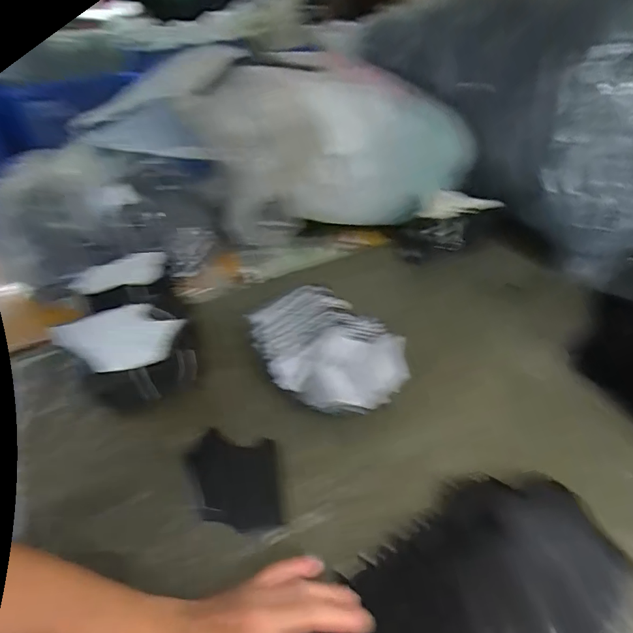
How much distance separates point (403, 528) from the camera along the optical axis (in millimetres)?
431

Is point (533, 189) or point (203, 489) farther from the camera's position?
point (533, 189)

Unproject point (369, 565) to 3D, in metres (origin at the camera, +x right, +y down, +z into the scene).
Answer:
(0.049, 0.233, 0.405)

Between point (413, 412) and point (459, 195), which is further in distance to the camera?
point (459, 195)

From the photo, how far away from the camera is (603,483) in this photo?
45.7 centimetres

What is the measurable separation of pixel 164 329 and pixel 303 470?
224mm

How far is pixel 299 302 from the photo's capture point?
576mm

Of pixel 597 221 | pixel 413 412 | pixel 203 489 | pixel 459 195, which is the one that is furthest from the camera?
pixel 459 195

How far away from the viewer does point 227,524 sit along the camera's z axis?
17.18 inches

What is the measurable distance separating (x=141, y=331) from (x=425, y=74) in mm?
686

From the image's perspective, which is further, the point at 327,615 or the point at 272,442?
the point at 272,442

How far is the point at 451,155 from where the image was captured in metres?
0.762

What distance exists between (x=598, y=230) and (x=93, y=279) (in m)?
0.797

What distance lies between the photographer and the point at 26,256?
2.430 ft

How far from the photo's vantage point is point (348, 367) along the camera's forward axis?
0.516 m

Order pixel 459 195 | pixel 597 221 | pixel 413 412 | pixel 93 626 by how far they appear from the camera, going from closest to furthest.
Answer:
pixel 93 626
pixel 413 412
pixel 597 221
pixel 459 195

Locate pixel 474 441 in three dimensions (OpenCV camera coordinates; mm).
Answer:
(185, 146, 505)

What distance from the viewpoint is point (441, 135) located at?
74.3cm

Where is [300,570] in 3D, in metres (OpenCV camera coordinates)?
(-0.014, 0.222, 0.378)

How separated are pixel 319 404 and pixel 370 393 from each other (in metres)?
0.063

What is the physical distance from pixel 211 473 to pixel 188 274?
38.0 centimetres

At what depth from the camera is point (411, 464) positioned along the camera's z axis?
493 millimetres

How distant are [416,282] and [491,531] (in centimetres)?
49.8
